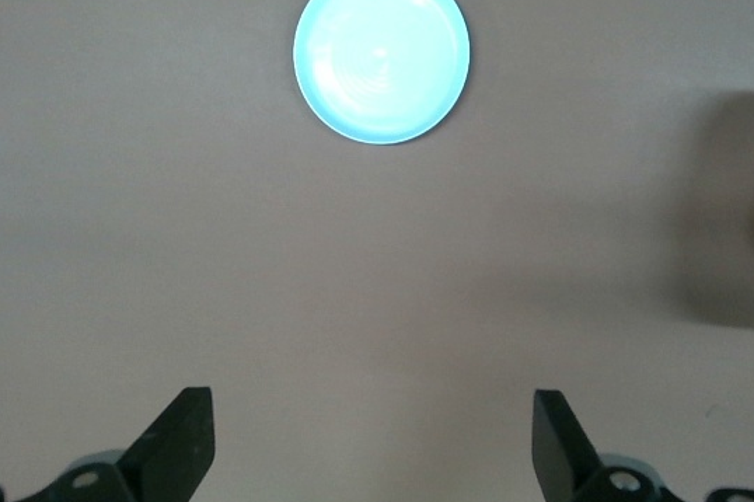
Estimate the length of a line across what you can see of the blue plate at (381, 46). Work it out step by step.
Actual size ≈ 18.4 cm
Opposite edges: (293, 53), (468, 53)
Apparent size = 468 - 293 = 175 px
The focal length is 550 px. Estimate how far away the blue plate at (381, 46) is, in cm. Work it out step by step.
Depth = focal length × actual size / apparent size = 550 × 18.4 / 175 = 57.8 cm
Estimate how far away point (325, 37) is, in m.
0.576
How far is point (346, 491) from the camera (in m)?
0.668
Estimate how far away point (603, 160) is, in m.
0.585
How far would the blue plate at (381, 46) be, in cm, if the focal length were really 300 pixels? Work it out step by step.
Depth = focal length × actual size / apparent size = 300 × 18.4 / 175 = 31.5 cm
